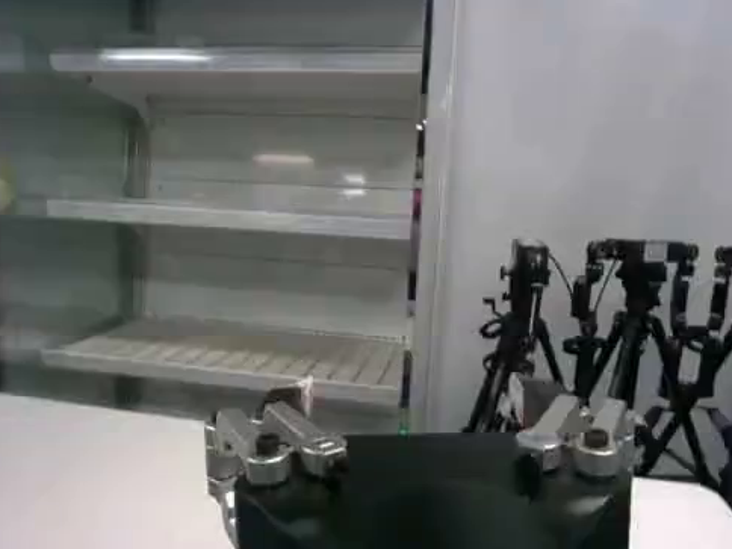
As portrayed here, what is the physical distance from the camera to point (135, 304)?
161.7 centimetres

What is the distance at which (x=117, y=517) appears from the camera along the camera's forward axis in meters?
0.546

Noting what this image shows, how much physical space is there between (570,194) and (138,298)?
4.551 ft

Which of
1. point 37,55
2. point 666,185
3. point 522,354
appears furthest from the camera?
point 666,185

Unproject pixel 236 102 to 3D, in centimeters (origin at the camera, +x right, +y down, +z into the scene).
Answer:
(-37.6, -50.4, 150.5)

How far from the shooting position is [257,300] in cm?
154.4

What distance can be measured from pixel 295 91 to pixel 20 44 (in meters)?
0.612

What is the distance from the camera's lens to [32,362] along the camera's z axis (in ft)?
4.188

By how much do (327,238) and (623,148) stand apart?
937 mm

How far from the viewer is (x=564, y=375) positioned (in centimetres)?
138.2

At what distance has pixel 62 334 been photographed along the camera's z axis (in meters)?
1.359

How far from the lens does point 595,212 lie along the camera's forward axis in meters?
1.507

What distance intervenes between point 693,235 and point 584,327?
2.226 ft

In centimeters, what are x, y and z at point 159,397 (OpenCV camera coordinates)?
(-64.4, 38.3, 160.6)

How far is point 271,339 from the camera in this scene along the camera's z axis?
1444mm

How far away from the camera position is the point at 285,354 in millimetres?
1318

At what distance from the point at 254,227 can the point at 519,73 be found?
0.939 m

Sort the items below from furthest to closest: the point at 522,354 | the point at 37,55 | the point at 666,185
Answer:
the point at 666,185 > the point at 37,55 > the point at 522,354

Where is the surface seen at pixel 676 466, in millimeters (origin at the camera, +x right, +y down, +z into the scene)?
(864, 534, 1311)

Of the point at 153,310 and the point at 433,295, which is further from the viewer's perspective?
the point at 153,310

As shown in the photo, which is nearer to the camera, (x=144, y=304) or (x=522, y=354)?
(x=522, y=354)

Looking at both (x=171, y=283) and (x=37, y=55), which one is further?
(x=171, y=283)

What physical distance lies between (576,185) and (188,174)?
1194 mm
